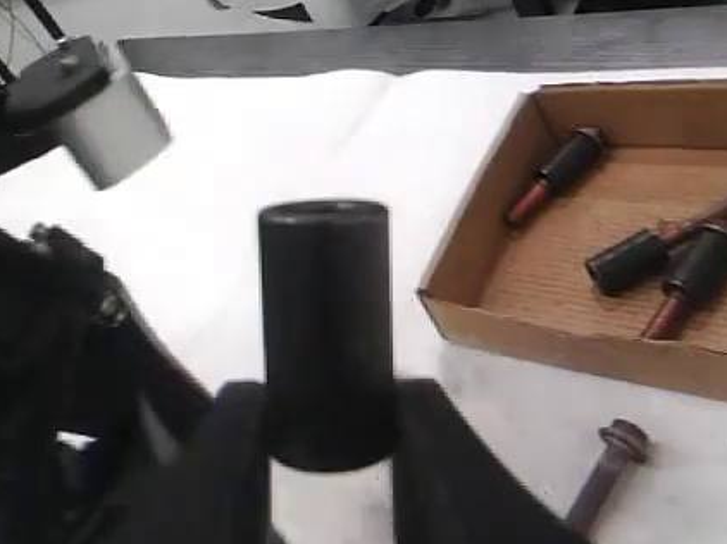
[INFO] the spot at (615, 93) vs the spot at (71, 6) nearer camera: The spot at (615, 93).
[INFO] the spot at (131, 150) depth (from camera): 21 cm.
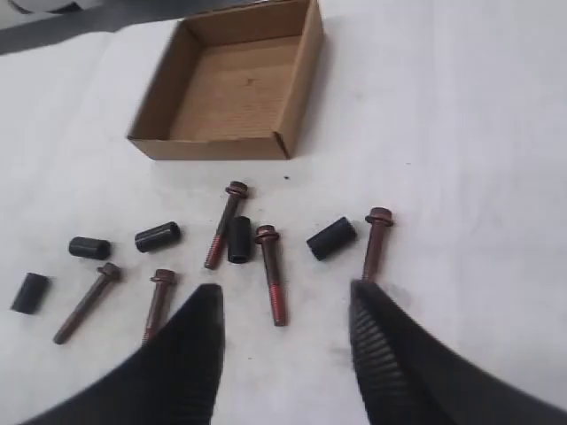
[INFO] the spot at (277, 216) vs the spot at (498, 314) nearer camera: The spot at (498, 314).
[INFO] the spot at (182, 385) depth (from camera): 8 cm.
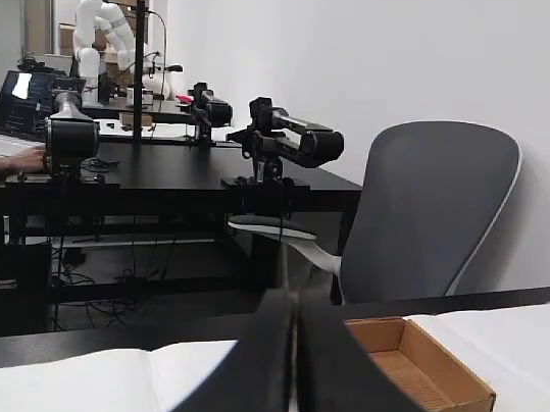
[INFO] the spot at (447, 86) vs the spot at (288, 53) nearer camera: The spot at (447, 86).
[INFO] the spot at (208, 127) depth (from camera): 221 cm.
